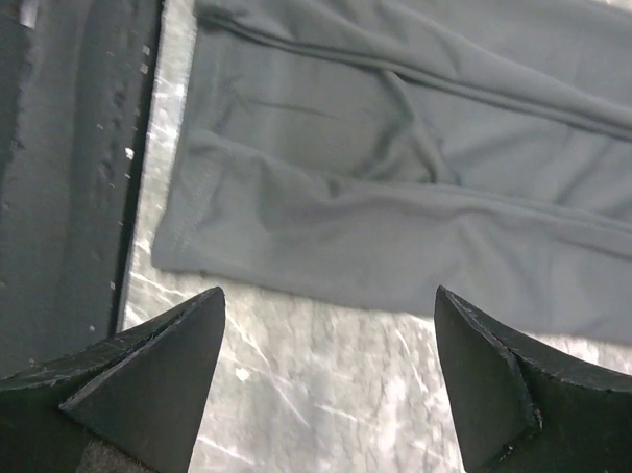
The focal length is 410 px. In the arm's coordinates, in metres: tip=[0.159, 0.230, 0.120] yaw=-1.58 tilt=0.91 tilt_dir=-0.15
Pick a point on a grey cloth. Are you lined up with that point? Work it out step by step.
Grey cloth: pixel (381, 151)
Going straight down, the gripper lands at: (305, 281)
Offset right in the image ≈ 0.049 m
Offset up in the image ≈ 0.084 m
Image right, in the arm's axes = (cos(yaw), sin(yaw)) = (cos(-1.58), sin(-1.58)) = (-0.009, -1.000)
Image up, in the arm's axes = (-sin(yaw), cos(yaw)) = (1.000, -0.009)
Move = offset right × image right + offset up × image up = 0.049 × (-0.009, -1.000) + 0.084 × (1.000, -0.009) = (0.084, -0.050) m
Target = tip + move = (0.159, 0.230) + (0.084, -0.050) = (0.243, 0.180) m
Distance to move = √(0.084² + (-0.050)²) = 0.098 m
Lined up (within 0.02 m)? 0.098 ≥ 0.02, so no
